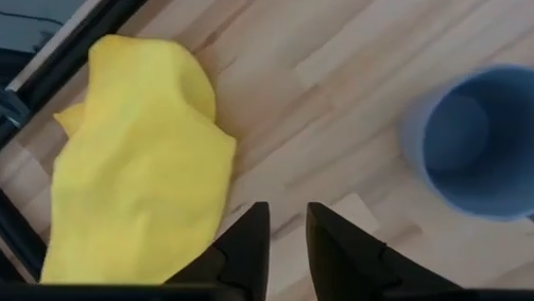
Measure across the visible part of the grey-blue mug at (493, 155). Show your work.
Physical size ≈ 8.7 cm
Edge pixels: (481, 217), (511, 65)
Apparent size = √((511 - 481)² + (217 - 65)²) = 155 px
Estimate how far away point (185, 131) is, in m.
0.28
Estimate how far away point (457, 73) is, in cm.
27.9
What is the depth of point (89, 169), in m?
0.31
